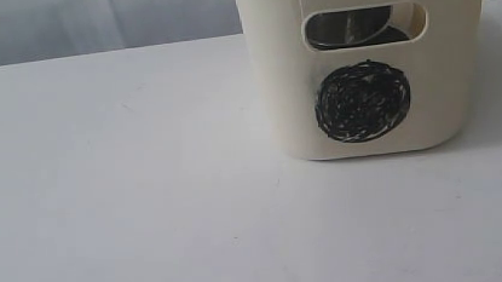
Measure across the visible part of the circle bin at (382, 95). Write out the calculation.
Physical size ≈ 15.5 cm
Opposite edges: (249, 53), (474, 53)
Apparent size = 474 − 249 = 225 px
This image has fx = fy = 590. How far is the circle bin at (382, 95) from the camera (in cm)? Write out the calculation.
Distance from the camera = focal length × physical size ÷ apparent size = 590 × 15.5 ÷ 225 = 40.6 cm
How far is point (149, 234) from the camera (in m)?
0.41
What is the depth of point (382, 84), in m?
0.40
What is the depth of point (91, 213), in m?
0.43
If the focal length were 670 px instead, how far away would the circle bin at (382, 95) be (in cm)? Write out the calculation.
Distance from the camera = focal length × physical size ÷ apparent size = 670 × 15.5 ÷ 225 = 46.2 cm
